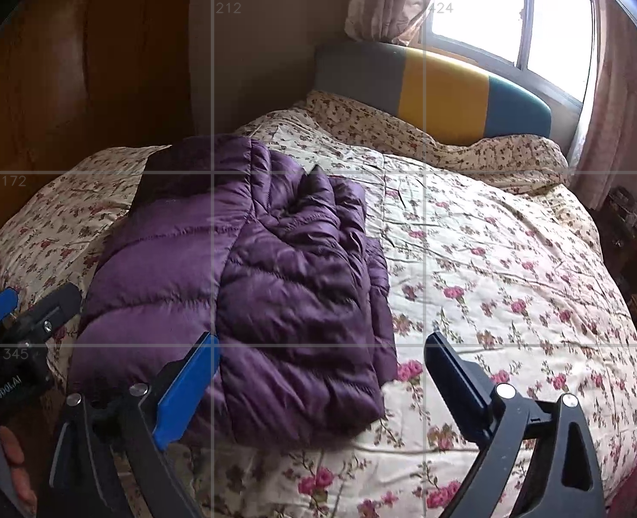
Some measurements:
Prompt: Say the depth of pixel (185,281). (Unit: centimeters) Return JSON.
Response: {"value_cm": 13.1}

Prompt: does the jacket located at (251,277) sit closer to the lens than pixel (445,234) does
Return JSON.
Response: {"value": true}

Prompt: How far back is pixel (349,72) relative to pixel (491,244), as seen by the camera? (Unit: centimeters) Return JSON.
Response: {"value_cm": 52.6}

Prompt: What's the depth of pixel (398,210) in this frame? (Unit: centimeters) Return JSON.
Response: {"value_cm": 39.5}

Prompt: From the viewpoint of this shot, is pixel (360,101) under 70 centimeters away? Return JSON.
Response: {"value": false}

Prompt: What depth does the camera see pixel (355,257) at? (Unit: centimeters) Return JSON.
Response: {"value_cm": 17.5}

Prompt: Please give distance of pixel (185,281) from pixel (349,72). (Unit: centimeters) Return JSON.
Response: {"value_cm": 110.1}

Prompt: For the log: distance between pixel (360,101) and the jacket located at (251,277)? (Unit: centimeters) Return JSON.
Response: {"value_cm": 103.6}

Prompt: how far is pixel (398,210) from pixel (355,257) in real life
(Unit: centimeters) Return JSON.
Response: {"value_cm": 25.2}

